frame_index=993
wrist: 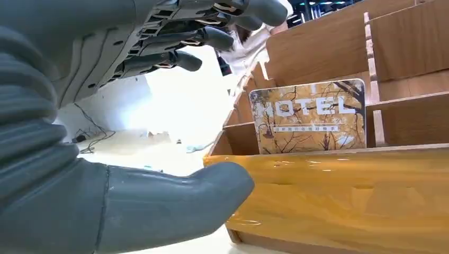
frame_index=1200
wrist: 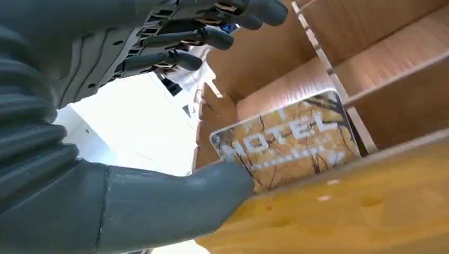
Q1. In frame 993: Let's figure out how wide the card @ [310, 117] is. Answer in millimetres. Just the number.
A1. 34

